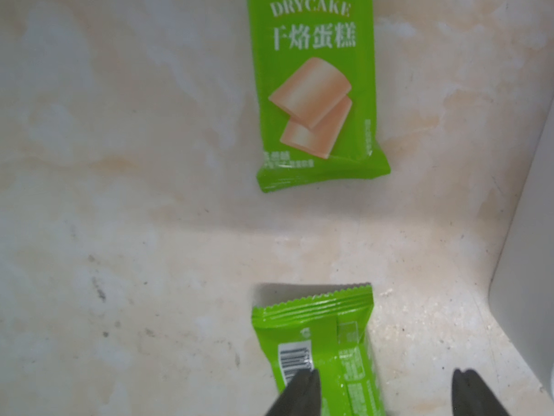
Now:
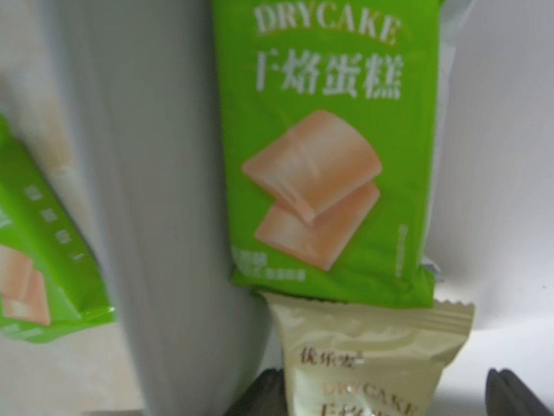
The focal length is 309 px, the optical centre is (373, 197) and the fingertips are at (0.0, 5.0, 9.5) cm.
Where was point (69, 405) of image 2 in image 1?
[242, 273]
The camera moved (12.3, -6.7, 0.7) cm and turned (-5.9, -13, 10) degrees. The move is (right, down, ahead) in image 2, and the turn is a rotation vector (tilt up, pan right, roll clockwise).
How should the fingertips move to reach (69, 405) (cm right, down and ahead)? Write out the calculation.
Match in image 1: (242, 273)
Lens distortion: small
With the camera's turn undone = (242, 273) rotated by (5.9, 13, -10) degrees = (331, 250)
Parallax in x = 331 - 69 = 262 px
Pixels from centre = 331 - 373 = -42 px
Depth = (focal length * move right - pixels from centre * move ahead) / parallax = (309 * 12.3 - (-42) * 0.7) / 262 = (3800.7 - (-29.4)) / 262 = 3830.1 / 262 = 14.6 cm
Right of the camera ≈ -14.5 cm
Down from the camera ≈ 9.2 cm
From the fingertips = (right, down, depth) - fingertips = (-14.5, 9.2, 14.6) - (0.0, 5.0, 9.5) = (-14.5, 4.2, 5.1) cm
Between the fingers? no
